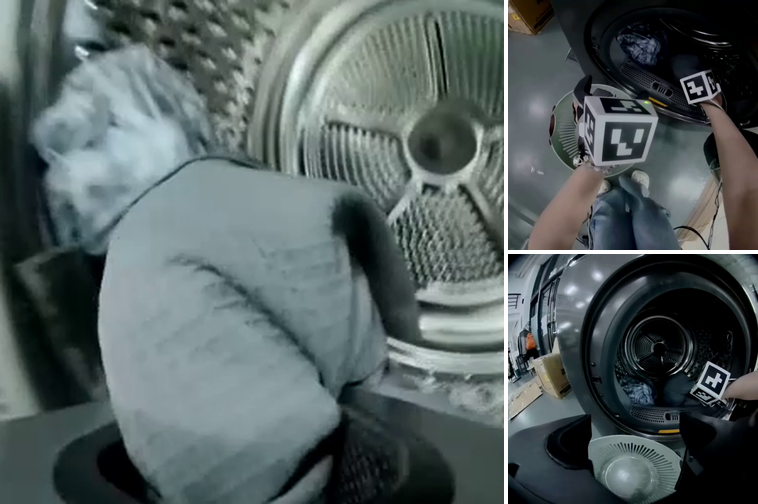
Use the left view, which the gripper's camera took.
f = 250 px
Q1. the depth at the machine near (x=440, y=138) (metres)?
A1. about 0.261 m

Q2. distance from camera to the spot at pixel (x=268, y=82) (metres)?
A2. about 0.364 m

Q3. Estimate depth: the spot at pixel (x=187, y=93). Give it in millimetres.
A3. about 264 mm

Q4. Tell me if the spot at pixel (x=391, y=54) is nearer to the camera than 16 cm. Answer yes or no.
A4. no

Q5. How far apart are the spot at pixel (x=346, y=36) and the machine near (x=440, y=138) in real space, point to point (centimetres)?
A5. about 20.7 cm

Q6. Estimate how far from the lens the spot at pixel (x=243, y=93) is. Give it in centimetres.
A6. about 36.6 cm

